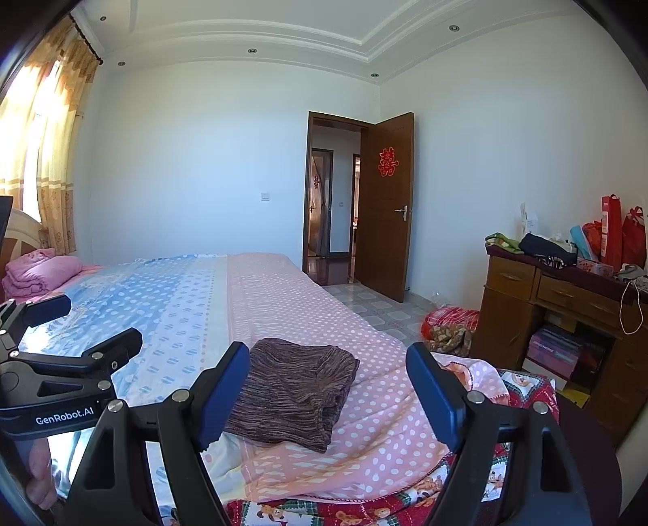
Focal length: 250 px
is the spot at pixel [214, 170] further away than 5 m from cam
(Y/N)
N.

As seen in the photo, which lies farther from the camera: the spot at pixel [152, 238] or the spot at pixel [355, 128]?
The spot at pixel [355, 128].

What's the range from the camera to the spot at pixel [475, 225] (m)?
1.65 m.

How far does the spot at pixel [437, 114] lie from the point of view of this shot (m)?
1.78 m.

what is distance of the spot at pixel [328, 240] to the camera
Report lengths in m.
4.38 m.

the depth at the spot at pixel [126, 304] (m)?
0.65 m.

